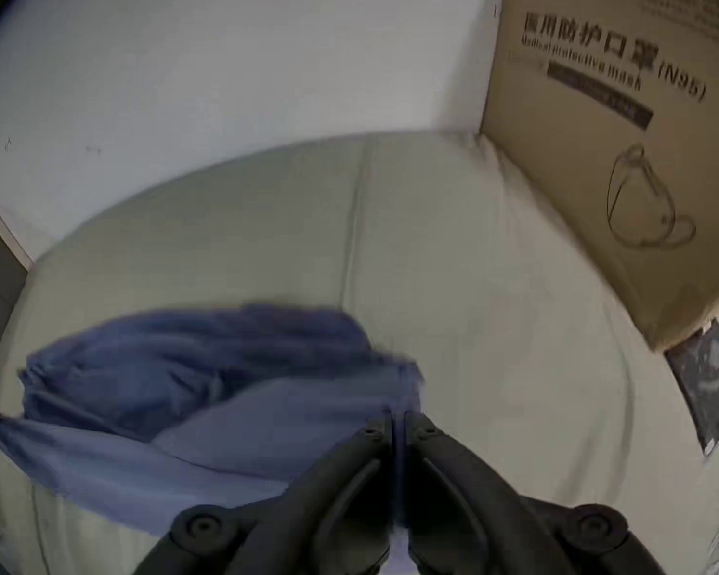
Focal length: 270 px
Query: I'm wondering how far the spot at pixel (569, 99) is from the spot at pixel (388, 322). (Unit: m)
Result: 0.42
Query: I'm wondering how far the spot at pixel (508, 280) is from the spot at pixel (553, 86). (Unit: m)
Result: 0.35
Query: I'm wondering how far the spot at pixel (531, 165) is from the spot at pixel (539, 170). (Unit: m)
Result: 0.02
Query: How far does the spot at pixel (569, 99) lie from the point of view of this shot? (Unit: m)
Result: 0.26
